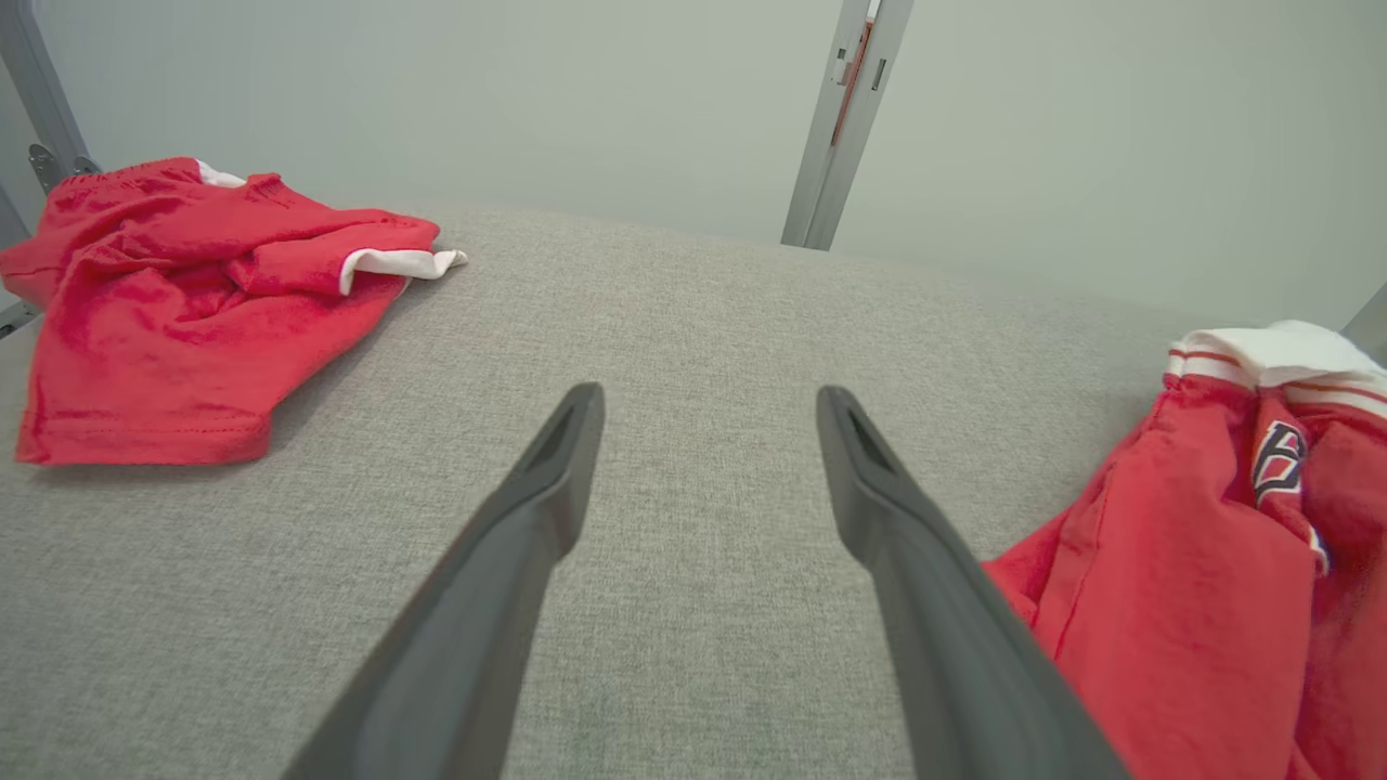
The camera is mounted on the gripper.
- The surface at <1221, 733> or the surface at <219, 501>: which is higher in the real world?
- The surface at <1221, 733> is higher.
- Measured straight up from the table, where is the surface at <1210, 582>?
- Its height is 34 mm.
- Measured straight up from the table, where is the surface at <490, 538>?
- It's 112 mm up.
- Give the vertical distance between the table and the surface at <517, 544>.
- It's 112 mm up.
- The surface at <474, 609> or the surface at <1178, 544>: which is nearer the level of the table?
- The surface at <1178, 544> is lower.
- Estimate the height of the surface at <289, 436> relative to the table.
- It's 0 mm up.
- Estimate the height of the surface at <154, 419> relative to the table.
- Its height is 18 mm.
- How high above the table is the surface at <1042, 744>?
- Its height is 125 mm.
